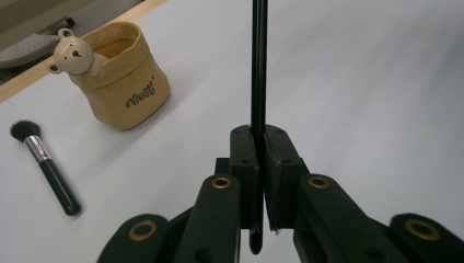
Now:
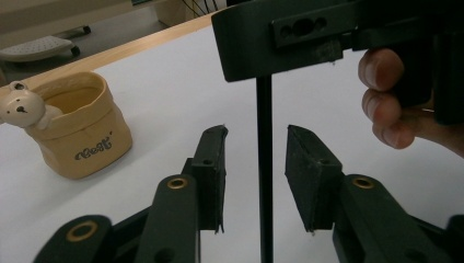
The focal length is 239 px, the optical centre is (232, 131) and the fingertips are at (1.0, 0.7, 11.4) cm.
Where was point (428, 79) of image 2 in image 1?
out of view
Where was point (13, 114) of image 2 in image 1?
[70, 59]
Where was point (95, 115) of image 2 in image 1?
[138, 58]
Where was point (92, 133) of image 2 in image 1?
[138, 77]
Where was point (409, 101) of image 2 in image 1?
out of view
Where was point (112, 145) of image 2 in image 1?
[155, 90]
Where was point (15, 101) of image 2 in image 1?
[69, 46]
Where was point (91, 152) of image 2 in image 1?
[139, 99]
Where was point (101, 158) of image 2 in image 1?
[148, 104]
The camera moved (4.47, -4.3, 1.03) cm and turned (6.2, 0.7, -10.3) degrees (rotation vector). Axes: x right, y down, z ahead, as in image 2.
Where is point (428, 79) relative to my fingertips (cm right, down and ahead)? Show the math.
Match in image 1: out of view, so can't triangulate
Estimated depth ≈ 13.9 cm
Right of the camera = (x − centre x) × depth / focal length = (428 − 232) × 13.9 / 239 = 11.4 cm
Down from the camera = (y − centre y) × depth / focal length = (79 − 131) × 13.9 / 239 = -3.0 cm
Offset = (right, down, depth) − fingertips = (11.4, -3.0, 13.9) − (1.0, 0.7, 11.4) = (10.4, -3.7, 2.5) cm
Is that point where the fingertips would close? no
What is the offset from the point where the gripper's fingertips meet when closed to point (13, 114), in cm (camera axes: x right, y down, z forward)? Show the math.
Match in image 1: (70, 59)
Lens distortion: small
Corrected for the turn = (70, 59) rotated by (-6.2, -0.7, 10.3) degrees = (84, 59)
Parallax in x = 84 − 13 = 71 px
Pixels from centre = 84 − 232 = -148 px
Depth = (focal length × move right − pixels from centre × move ahead) / parallax = (239 × 4.47 − (-148) × 1.03) / 71 = (1068.33 − (-152.44)) / 71 = 1220.77 / 71 = 17.2 cm
Right of the camera ≈ -16.0 cm
Down from the camera ≈ -1.2 cm
Offset = (right, down, depth) − fingertips = (-16.0, -1.2, 17.2) − (1.0, 0.7, 11.4) = (-17.0, -1.9, 5.8) cm
Is that point where the fingertips would close? no
